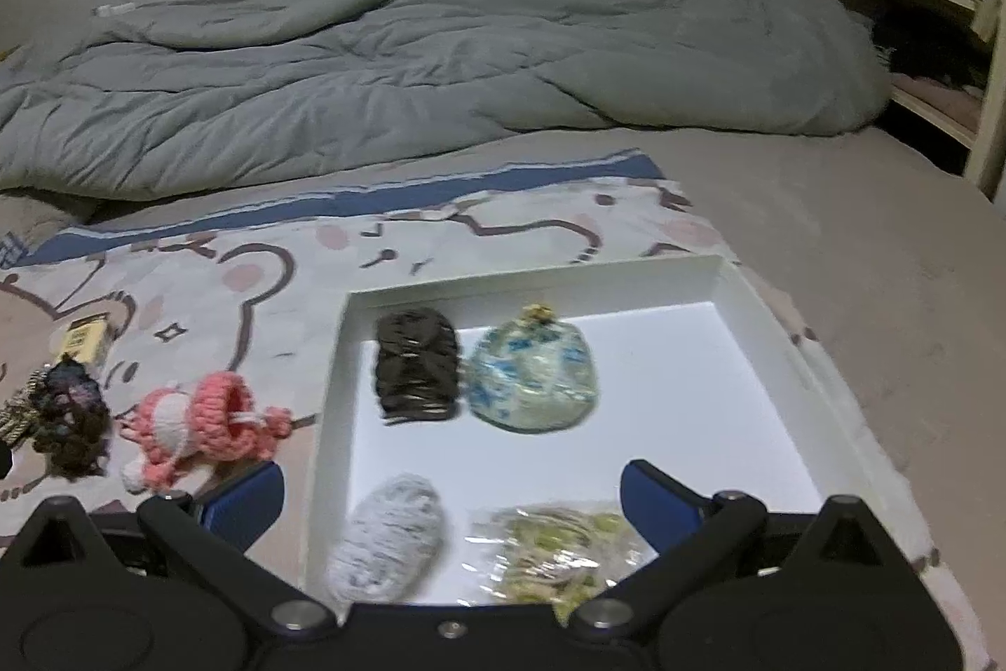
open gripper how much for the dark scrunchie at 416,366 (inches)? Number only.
2.2
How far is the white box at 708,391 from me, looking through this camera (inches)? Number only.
13.7
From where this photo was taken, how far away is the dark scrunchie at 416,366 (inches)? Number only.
13.7
